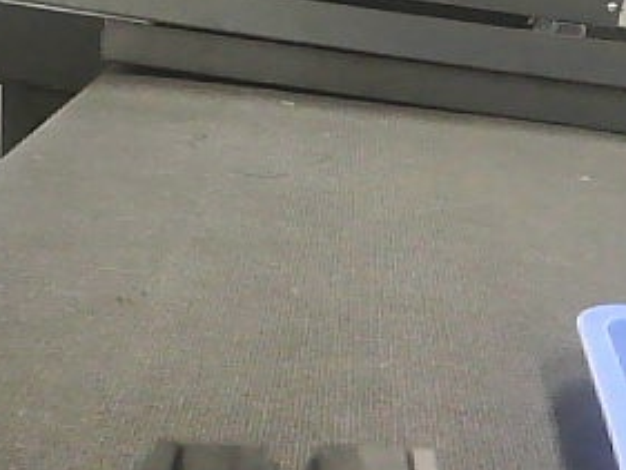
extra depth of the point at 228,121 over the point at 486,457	45.6 centimetres
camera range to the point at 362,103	101.0 centimetres
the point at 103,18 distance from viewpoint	101.0 centimetres
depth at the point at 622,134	100.1 centimetres
